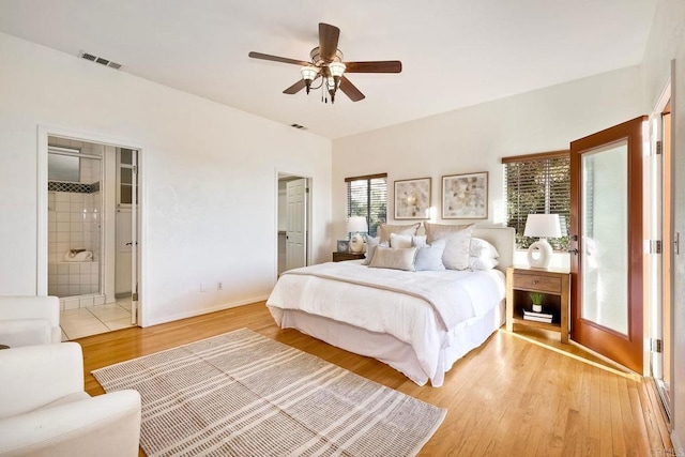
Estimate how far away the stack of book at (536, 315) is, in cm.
318.8
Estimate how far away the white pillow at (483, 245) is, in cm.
351.2
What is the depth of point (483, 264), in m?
3.406
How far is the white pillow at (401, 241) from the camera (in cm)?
372.7
